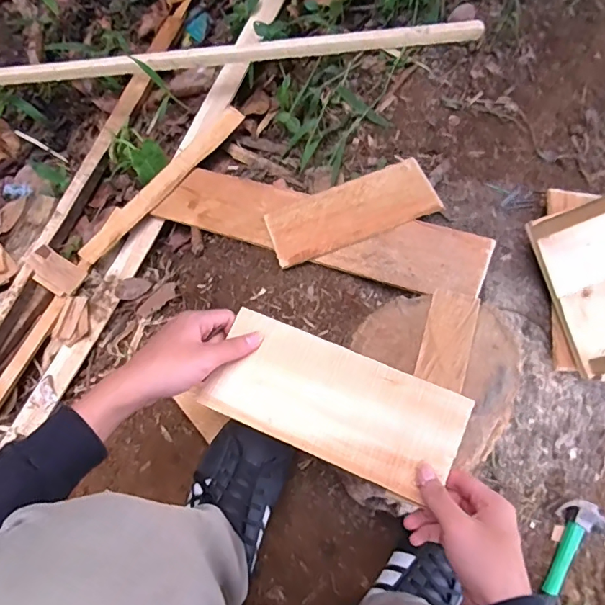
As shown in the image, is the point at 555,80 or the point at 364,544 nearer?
the point at 364,544

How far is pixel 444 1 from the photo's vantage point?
0.789 meters

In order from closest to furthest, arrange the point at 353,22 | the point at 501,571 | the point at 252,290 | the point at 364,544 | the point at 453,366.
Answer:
the point at 501,571, the point at 453,366, the point at 364,544, the point at 252,290, the point at 353,22

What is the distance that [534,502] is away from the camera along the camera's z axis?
0.640 m

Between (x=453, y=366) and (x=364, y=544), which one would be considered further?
(x=364, y=544)

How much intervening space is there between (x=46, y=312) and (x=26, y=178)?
0.980 feet

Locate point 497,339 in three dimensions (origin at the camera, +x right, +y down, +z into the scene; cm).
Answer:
(20.3, 3.9, 51.6)

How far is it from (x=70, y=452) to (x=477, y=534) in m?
0.326

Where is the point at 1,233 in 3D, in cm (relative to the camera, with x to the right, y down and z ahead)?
(-55.6, -12.7, 91.5)

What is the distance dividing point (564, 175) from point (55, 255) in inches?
32.38

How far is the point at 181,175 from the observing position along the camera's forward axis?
0.851 metres

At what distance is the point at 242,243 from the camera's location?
761 mm

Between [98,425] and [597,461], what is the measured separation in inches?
25.07

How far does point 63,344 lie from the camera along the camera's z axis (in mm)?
798

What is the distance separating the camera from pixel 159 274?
0.836 m

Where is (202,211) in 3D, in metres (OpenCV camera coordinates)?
(-0.163, -0.148, 0.805)

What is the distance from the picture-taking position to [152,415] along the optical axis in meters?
0.681

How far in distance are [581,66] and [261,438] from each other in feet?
2.352

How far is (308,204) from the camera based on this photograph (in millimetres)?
747

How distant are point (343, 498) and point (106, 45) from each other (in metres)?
1.025

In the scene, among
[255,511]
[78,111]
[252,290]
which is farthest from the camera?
[78,111]

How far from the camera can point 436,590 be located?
1.780ft

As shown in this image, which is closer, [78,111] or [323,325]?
[323,325]
